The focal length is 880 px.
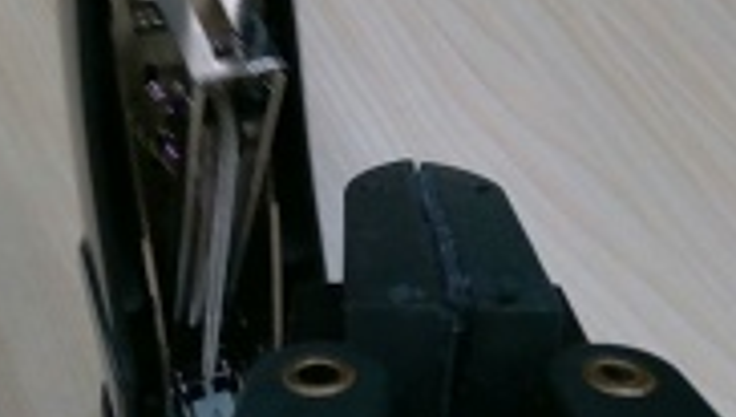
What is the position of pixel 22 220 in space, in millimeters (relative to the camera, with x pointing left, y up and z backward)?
(107, -4, -269)

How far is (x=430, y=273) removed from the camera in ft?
0.281

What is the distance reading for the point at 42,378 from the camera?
246 millimetres

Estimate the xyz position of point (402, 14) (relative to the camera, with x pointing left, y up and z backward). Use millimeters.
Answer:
(-13, 77, -345)

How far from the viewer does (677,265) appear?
0.310 metres

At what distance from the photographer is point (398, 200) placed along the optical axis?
10.2cm

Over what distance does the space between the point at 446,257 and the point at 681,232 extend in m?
0.252

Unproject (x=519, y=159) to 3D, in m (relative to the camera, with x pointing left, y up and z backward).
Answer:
(-0.054, 0.018, -0.319)

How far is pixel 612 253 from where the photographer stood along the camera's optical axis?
30.7cm

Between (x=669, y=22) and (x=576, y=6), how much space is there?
4.1 centimetres

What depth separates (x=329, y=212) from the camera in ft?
0.964

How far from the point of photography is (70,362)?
25.0cm

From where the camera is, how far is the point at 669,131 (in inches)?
13.46

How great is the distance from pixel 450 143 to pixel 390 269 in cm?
23.5

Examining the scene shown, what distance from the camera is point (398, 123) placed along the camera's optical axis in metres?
0.317
